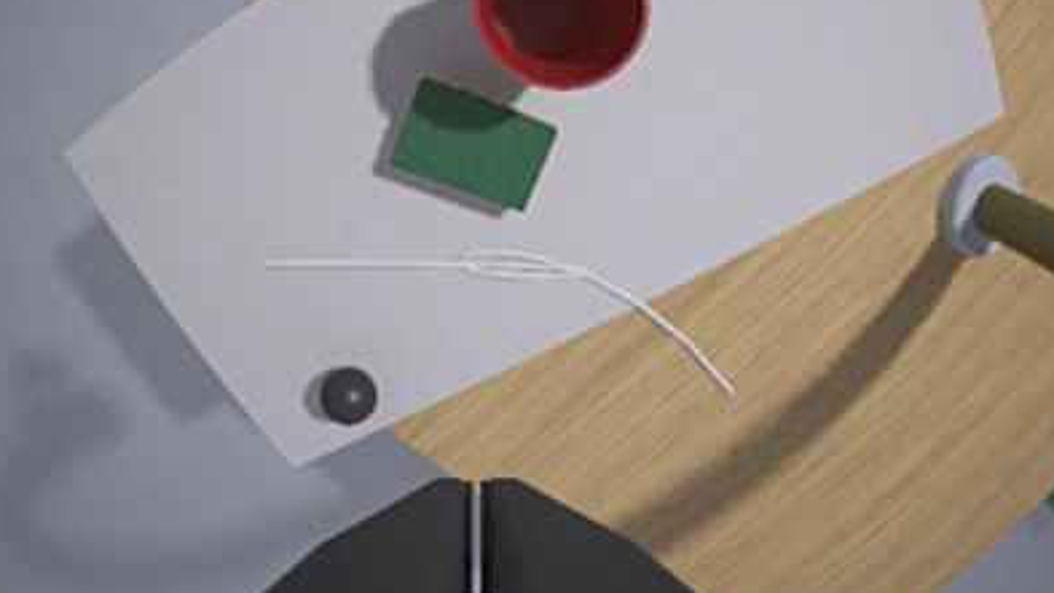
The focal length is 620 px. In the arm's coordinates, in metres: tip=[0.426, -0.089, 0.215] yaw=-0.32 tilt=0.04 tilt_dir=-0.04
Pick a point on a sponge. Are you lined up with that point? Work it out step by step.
Sponge: pixel (473, 143)
Spot straight below the gripper: (455, 149)
Gap right in the picture ≈ 0.010 m
Gap up in the picture ≈ 0.003 m
Picture right, in the arm's axes = (cos(yaw), sin(yaw)) = (cos(-0.32), sin(-0.32)) = (0.949, -0.315)
Picture up, in the arm's axes = (-sin(yaw), cos(yaw)) = (0.315, 0.949)
Move = gap right × picture right + gap up × picture up = 0.010 × (0.949, -0.315) + 0.003 × (0.315, 0.949) = (0.010, 0.000) m
Target = tip + move = (0.426, -0.089) + (0.010, 0.000) = (0.436, -0.089) m
Distance to move = √(0.010² + 0.000²) = 0.010 m
Lined up (within 0.02 m)? 0.010 < 0.02, so yes
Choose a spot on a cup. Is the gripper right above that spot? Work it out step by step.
Cup: pixel (561, 4)
Spot straight below the gripper: (455, 149)
Gap right in the picture ≈ 0.065 m
Gap up in the picture ≈ 0.090 m
Picture right, in the arm's axes = (cos(yaw), sin(yaw)) = (cos(-0.32), sin(-0.32)) = (0.949, -0.315)
Picture up, in the arm's axes = (-sin(yaw), cos(yaw)) = (0.315, 0.949)
Move = gap right × picture right + gap up × picture up = 0.065 × (0.949, -0.315) + 0.090 × (0.315, 0.949) = (0.090, 0.065) m
Target = tip + move = (0.426, -0.089) + (0.090, 0.065) = (0.516, -0.024) m
Distance to move = √(0.090² + 0.065²) = 0.111 m
Lined up (within 0.02 m)? 0.111 ≥ 0.02, so no
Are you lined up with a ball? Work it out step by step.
Ball: pixel (349, 395)
Spot straight below the gripper: (455, 149)
Gap right in the picture ≈ -0.075 m
Gap up in the picture ≈ -0.161 m
Picture right, in the arm's axes = (cos(yaw), sin(yaw)) = (cos(-0.32), sin(-0.32)) = (0.949, -0.315)
Picture up, in the arm's axes = (-sin(yaw), cos(yaw)) = (0.315, 0.949)
Move = gap right × picture right + gap up × picture up = -0.075 × (0.949, -0.315) + (-0.161) × (0.315, 0.949) = (-0.122, -0.129) m
Target = tip + move = (0.426, -0.089) + (-0.122, -0.129) = (0.304, -0.218) m
Distance to move = √((-0.122)² + (-0.129)²) = 0.178 m
Lined up (within 0.02 m)? 0.178 ≥ 0.02, so no
